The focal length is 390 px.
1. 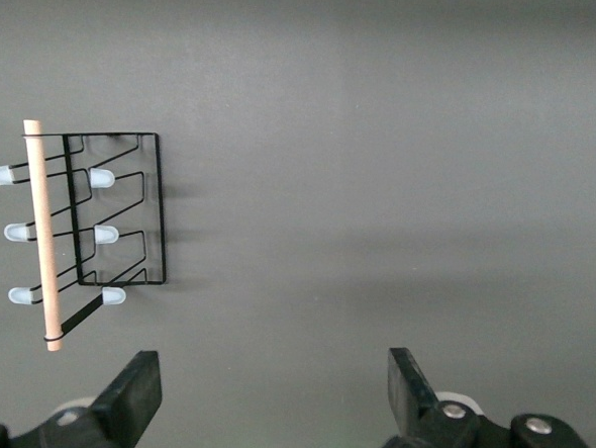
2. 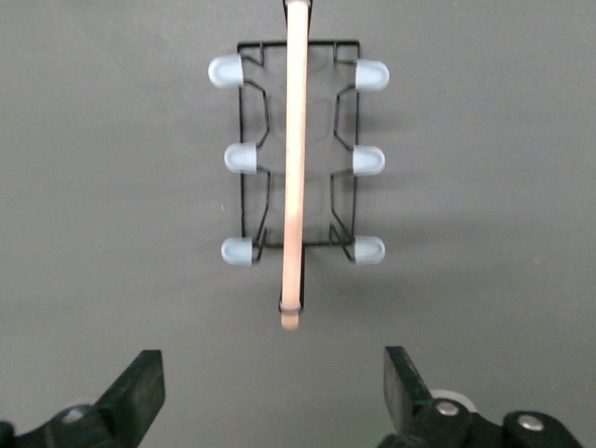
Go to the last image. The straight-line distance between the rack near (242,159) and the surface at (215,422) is 40.2 centimeters.
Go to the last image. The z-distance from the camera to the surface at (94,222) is 46.5 centimeters.
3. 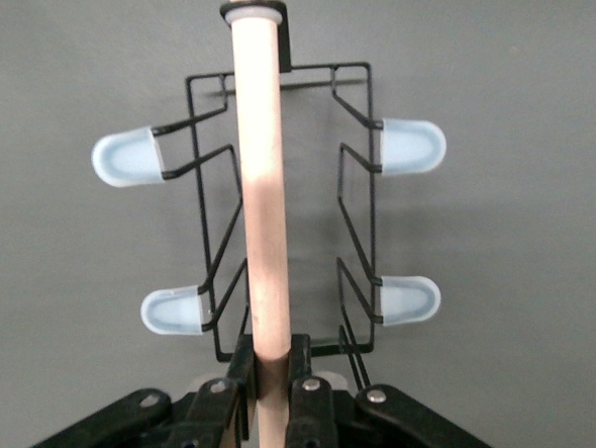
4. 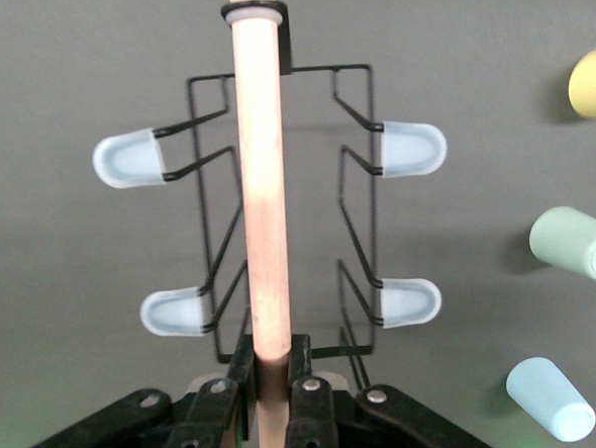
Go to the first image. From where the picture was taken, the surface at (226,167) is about 56.8 centimeters away.
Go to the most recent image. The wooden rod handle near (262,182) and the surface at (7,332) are 51.3 centimeters apart.
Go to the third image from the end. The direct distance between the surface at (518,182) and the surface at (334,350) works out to 30.3 centimeters.
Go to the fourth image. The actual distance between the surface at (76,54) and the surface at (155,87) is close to 8.4 centimeters.
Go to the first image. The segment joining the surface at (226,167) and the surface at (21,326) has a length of 41.7 centimeters.
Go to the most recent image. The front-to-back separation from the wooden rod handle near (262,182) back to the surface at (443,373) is 40.2 centimeters.
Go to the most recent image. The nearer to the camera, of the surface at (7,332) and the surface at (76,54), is the surface at (76,54).
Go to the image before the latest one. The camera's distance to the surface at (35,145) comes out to 33.0 centimeters.
